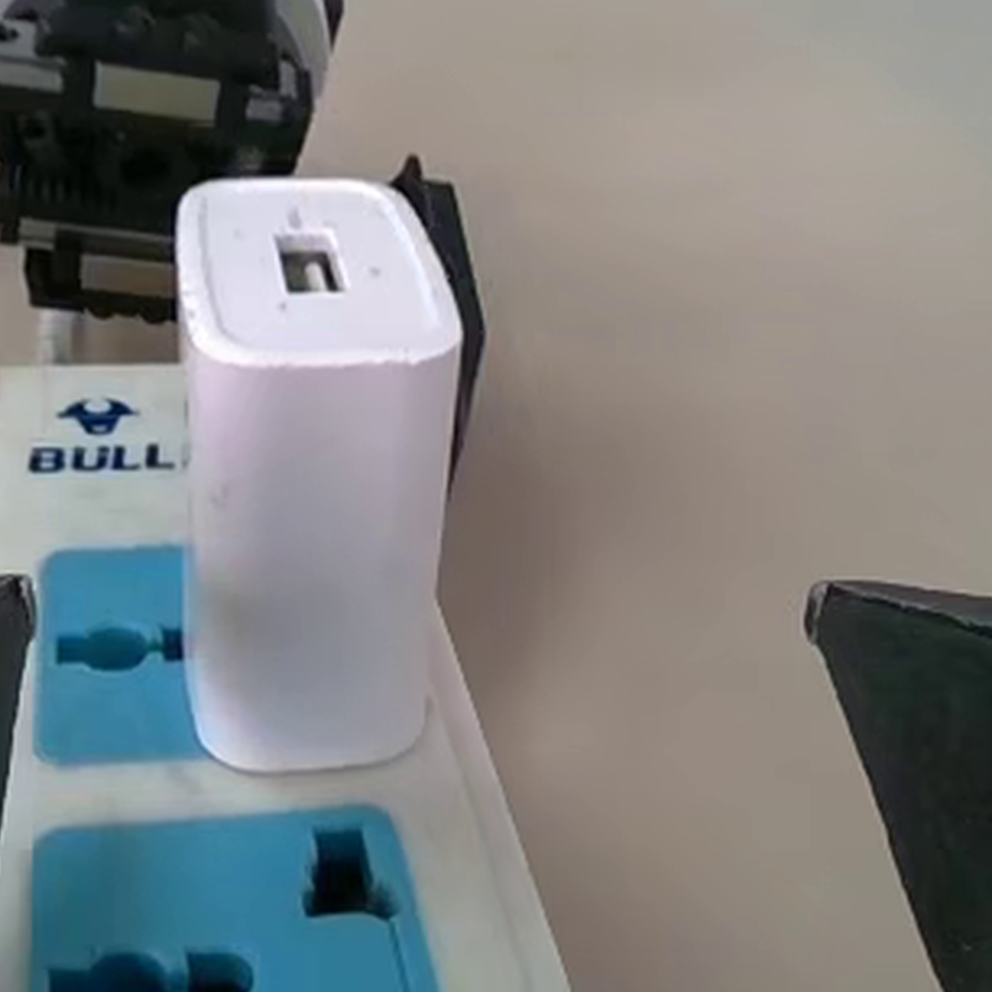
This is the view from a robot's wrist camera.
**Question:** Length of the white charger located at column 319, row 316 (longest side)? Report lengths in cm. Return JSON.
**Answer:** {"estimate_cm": 6.1}

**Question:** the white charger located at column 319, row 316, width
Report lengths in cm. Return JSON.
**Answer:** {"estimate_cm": 2.3}

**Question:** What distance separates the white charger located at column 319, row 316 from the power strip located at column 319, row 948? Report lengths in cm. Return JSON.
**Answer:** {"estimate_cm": 5.7}

